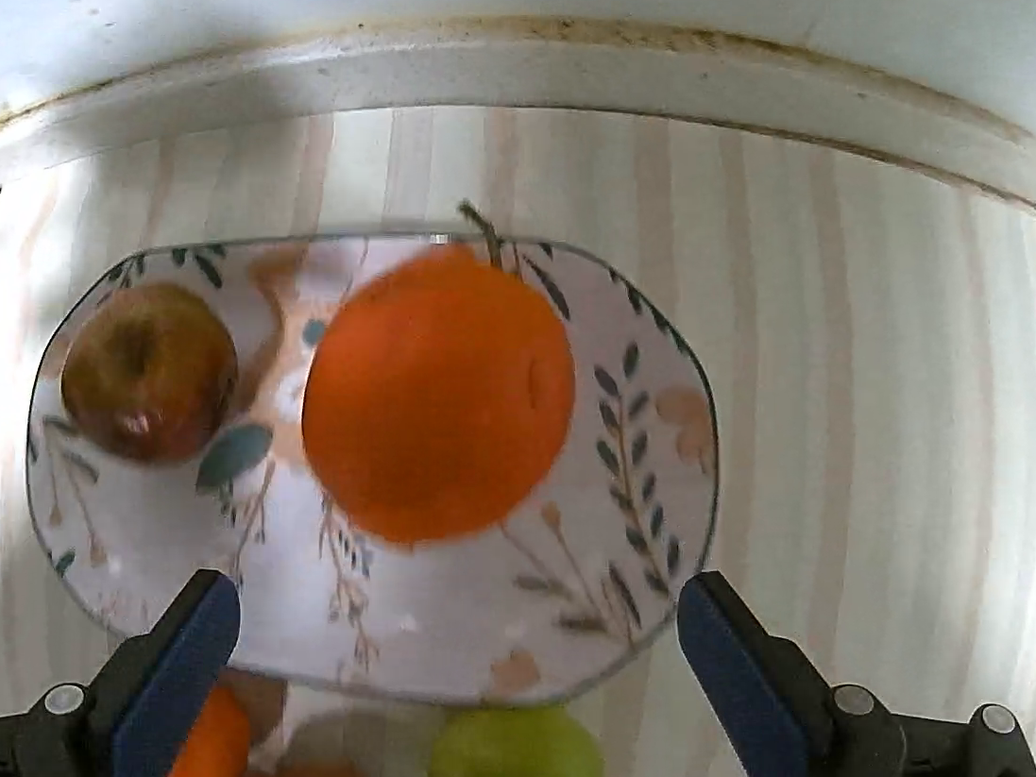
Operator: Going left to right through the image, is the large orange at (441, 381) the first of the brownish apple at (147, 377) and the large orange at (441, 381) you would count?
Robot: no
Operator: Suppose the large orange at (441, 381) is pushed on its left side, camera view. Does it slide toward the brownish apple at (147, 377)?
Robot: no
